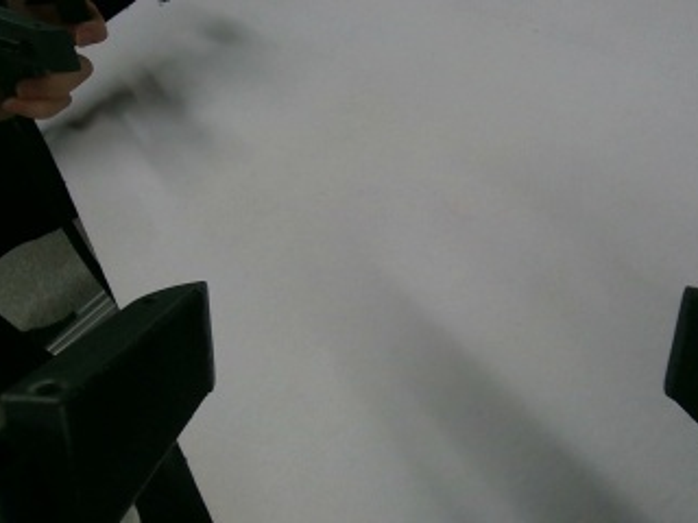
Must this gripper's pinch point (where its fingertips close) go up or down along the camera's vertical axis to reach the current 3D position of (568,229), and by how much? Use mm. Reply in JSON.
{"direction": "up", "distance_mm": 19}

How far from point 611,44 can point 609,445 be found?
18.0 cm

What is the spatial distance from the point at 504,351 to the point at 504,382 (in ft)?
0.036

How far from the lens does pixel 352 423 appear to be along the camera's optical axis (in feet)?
0.569

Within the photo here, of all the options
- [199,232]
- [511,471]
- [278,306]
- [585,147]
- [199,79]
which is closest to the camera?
[511,471]

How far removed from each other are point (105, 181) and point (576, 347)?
1.054ft

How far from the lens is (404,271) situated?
0.197m

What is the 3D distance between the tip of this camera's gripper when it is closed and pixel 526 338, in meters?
0.069

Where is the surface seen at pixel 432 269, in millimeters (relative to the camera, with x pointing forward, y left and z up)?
(192, -35, -3)

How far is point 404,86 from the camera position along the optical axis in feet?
0.849

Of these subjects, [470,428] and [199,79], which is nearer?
[470,428]

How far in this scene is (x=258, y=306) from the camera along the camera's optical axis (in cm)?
22.3

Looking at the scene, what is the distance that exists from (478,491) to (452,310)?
0.063 meters

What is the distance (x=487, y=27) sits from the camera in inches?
10.02

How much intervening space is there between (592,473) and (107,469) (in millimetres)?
127

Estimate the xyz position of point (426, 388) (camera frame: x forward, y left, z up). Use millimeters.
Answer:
(168, -28, -46)

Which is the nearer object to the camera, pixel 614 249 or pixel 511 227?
pixel 614 249

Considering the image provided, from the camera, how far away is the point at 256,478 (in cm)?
18.0

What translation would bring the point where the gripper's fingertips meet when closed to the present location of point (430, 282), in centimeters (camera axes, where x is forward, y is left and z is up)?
(7.8, -1.5, -0.2)

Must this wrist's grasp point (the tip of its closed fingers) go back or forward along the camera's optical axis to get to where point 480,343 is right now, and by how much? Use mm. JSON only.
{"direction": "forward", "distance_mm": 56}

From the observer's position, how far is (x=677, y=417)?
12.9cm

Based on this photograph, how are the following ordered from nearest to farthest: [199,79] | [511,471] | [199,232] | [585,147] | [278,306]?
1. [511,471]
2. [585,147]
3. [278,306]
4. [199,232]
5. [199,79]

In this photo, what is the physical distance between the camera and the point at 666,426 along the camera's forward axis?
5.11 inches

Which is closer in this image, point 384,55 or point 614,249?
point 614,249

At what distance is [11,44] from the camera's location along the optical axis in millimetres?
256

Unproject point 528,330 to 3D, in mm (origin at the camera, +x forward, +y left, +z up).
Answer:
(162, -63, -24)

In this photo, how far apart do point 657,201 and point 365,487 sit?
146mm
